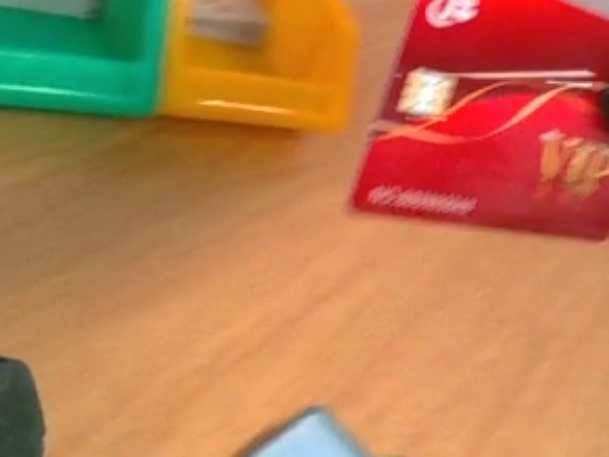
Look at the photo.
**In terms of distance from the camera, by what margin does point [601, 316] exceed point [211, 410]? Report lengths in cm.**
14.9

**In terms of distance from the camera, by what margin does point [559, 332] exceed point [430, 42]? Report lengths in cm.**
35.5

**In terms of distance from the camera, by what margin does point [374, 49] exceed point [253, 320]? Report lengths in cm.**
23.0

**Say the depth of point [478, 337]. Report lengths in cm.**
47.5

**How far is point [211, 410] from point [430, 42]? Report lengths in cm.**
26.5

